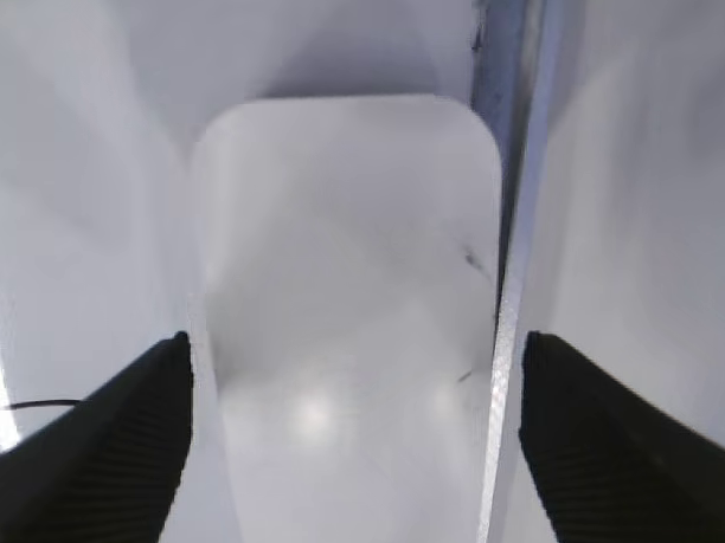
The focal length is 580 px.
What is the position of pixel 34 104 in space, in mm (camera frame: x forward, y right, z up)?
(126, -71, 36)

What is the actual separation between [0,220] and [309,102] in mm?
85

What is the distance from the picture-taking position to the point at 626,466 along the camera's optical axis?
0.261 feet

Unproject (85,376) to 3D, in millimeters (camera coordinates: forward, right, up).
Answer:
(158, -74, -28)

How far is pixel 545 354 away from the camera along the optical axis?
0.347 feet

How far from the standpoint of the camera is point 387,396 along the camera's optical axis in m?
0.128

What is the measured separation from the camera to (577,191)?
15.2cm

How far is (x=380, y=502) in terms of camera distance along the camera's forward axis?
0.144 meters

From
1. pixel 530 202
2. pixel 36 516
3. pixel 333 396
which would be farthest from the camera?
pixel 530 202

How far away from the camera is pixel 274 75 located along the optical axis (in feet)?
0.413

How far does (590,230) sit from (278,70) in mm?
92

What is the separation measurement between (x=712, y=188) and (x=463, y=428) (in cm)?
9.2

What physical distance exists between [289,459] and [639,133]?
11.6cm

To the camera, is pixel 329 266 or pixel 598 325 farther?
pixel 598 325

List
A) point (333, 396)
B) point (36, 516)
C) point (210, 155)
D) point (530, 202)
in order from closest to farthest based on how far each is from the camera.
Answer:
point (36, 516), point (210, 155), point (333, 396), point (530, 202)

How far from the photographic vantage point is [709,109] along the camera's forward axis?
0.144m

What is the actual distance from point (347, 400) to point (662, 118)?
103 mm

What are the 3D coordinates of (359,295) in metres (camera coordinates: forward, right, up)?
(0.117, -0.001, -0.005)

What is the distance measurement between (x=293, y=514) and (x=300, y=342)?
0.050 metres

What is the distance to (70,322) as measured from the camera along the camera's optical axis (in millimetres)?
150

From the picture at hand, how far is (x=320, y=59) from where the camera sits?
125mm

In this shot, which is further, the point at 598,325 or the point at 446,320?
the point at 598,325
